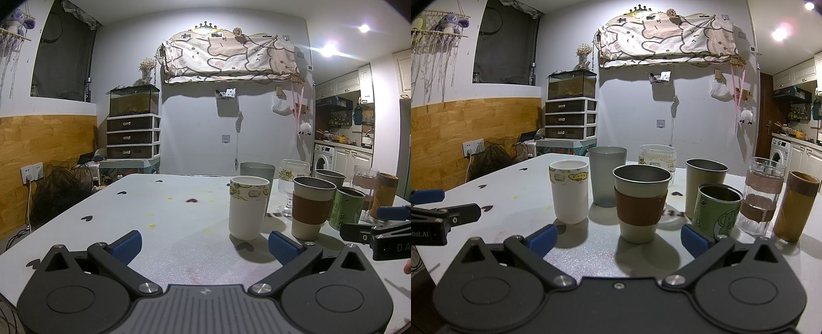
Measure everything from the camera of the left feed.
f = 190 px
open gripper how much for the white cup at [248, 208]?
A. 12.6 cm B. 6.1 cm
B
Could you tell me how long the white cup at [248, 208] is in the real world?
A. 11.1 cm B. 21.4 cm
A
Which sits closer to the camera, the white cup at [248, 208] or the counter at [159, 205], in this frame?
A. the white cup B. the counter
A
